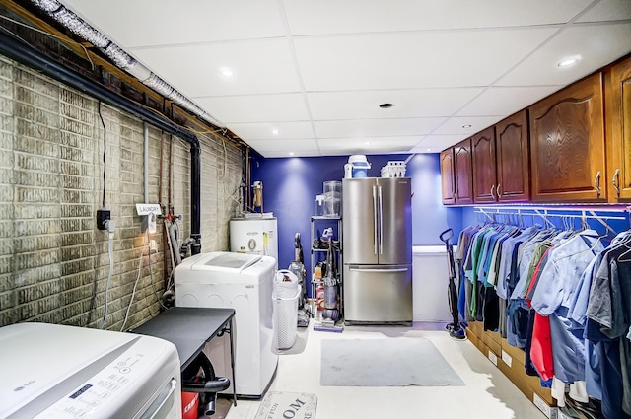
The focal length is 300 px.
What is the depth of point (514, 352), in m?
2.488
